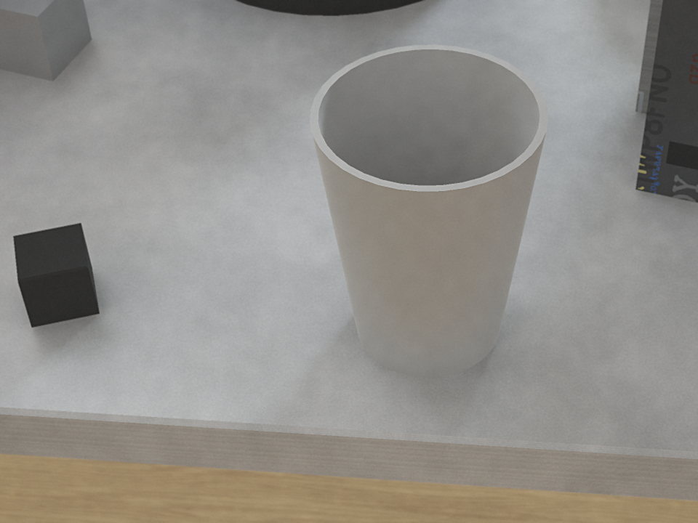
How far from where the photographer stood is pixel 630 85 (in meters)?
0.661

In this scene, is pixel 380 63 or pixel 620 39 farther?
pixel 620 39

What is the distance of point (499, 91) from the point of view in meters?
0.500

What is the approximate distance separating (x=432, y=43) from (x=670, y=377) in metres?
0.248

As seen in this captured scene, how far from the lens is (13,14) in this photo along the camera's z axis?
662 millimetres

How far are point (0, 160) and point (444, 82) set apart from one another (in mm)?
242

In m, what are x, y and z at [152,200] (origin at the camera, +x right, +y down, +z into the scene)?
(-0.091, -0.028, 0.613)

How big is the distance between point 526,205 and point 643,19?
262 mm

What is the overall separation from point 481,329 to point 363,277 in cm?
5.4

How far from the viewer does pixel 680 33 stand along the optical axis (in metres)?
0.541

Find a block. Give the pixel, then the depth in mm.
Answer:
(55, 274), 540 mm

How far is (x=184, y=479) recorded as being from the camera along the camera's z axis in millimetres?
1619

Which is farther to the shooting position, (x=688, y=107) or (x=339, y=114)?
(x=688, y=107)

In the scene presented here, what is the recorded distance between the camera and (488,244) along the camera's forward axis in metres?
0.475

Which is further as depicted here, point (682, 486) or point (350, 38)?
point (350, 38)

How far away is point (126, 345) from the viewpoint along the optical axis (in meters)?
0.549

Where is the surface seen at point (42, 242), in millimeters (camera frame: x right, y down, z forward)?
(-128, -8, 553)

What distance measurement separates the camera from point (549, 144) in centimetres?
63.1
